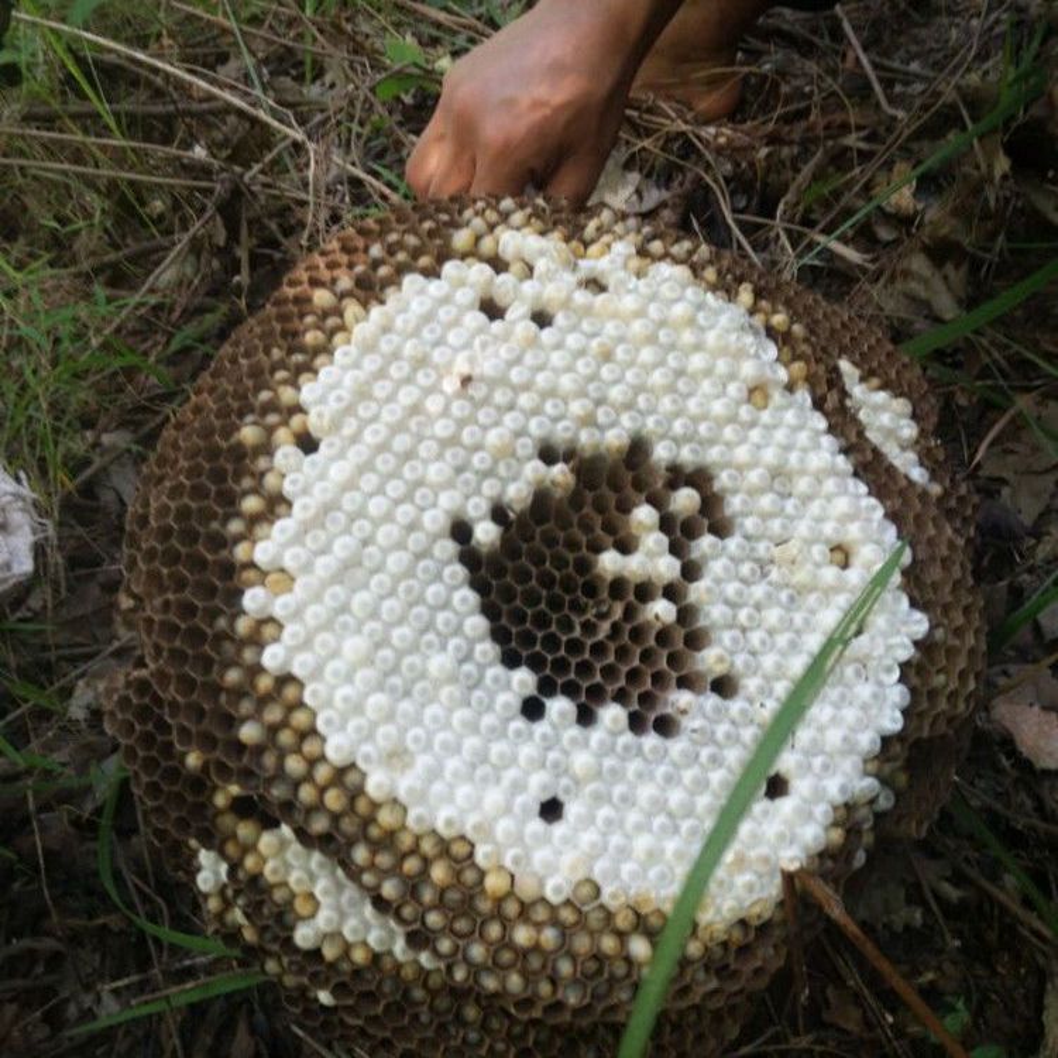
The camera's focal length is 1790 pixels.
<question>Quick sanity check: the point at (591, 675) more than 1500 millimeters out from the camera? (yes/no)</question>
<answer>No.</answer>
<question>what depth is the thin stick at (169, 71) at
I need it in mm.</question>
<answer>Close to 1059 millimeters.</answer>
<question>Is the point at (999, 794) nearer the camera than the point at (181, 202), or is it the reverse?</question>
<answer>That's the point at (999, 794).</answer>
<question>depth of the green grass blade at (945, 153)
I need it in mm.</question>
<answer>Estimated at 963 millimeters.</answer>
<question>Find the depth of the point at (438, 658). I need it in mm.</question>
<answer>Close to 761 millimeters.</answer>
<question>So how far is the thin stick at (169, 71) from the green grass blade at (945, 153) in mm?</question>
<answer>~453 millimeters</answer>
